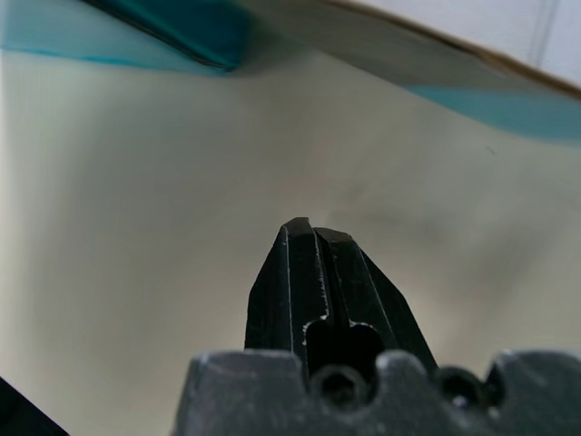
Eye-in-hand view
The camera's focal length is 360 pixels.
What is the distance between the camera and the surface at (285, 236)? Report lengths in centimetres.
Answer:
8.0
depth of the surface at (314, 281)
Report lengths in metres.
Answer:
0.068
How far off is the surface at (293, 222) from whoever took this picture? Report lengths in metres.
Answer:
0.086
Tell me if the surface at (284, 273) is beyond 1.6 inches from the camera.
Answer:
yes
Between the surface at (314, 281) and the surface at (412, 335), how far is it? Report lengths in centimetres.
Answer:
2.0
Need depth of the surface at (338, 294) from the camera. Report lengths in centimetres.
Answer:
6.7
